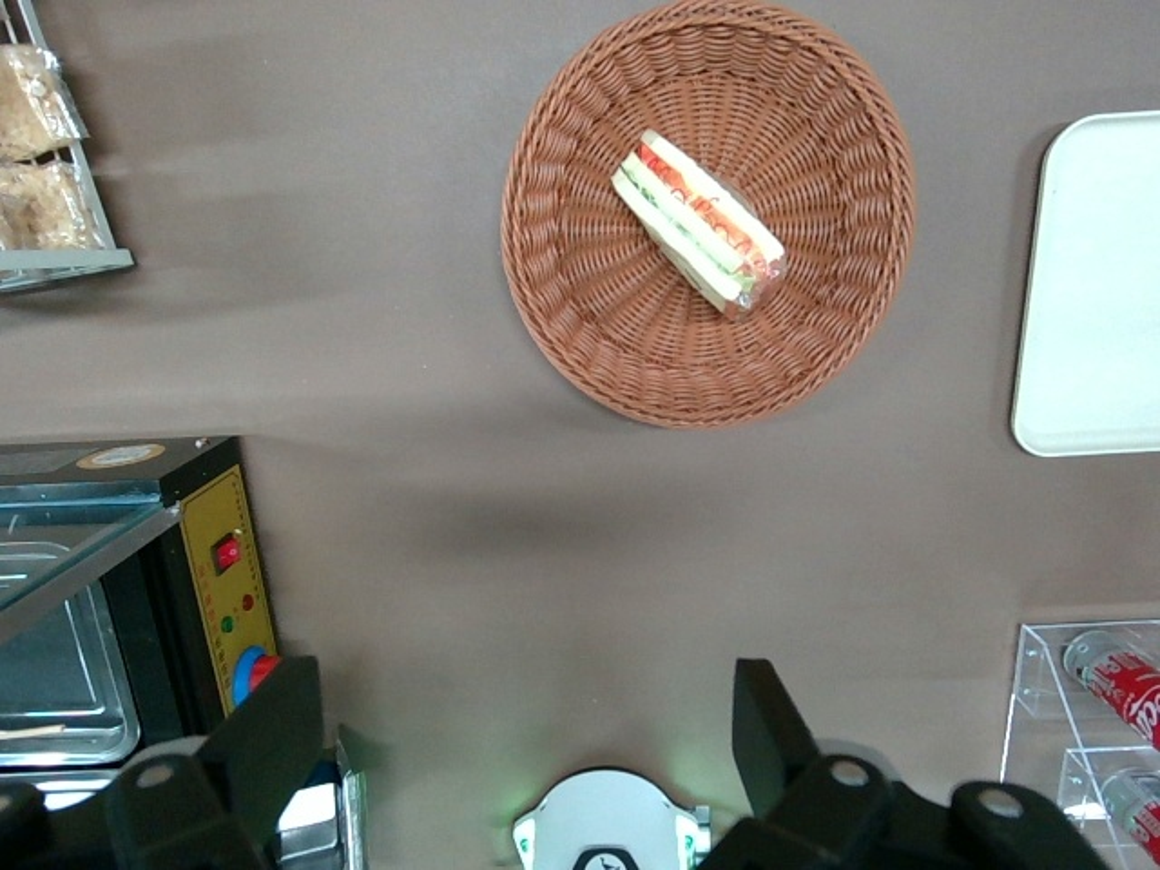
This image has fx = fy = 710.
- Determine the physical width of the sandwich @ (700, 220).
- About 5.5 centimetres
